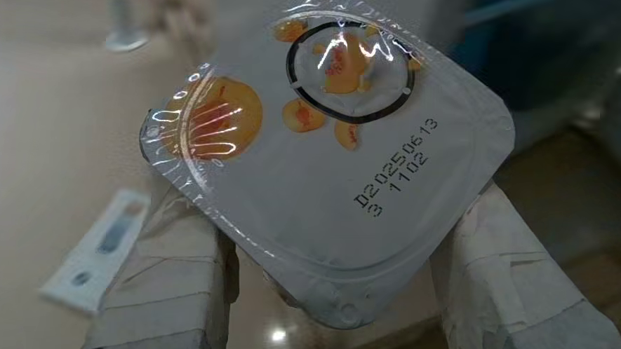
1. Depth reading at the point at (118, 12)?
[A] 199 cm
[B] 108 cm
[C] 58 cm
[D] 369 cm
C
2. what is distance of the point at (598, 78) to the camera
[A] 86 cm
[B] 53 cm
B
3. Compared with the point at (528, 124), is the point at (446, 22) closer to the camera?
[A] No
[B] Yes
B
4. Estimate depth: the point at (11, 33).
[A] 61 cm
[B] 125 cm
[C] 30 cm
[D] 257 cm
A
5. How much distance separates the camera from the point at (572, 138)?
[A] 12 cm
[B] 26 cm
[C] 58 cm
C
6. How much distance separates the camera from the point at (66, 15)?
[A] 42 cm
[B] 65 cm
B
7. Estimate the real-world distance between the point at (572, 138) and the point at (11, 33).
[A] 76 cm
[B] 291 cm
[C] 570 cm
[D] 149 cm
A
